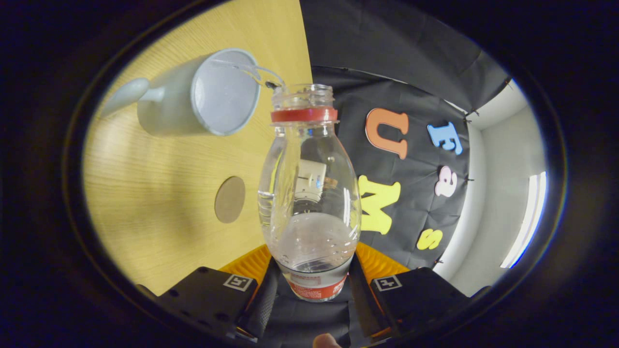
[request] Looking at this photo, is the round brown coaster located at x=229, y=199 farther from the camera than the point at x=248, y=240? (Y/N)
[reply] N
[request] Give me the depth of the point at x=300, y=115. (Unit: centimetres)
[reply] 7.0
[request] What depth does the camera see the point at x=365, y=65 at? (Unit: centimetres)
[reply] 74.5
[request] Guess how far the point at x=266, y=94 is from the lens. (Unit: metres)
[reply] 0.382
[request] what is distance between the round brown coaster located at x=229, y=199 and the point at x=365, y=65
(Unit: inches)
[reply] 45.5
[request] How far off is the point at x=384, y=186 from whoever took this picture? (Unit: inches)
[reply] 33.1
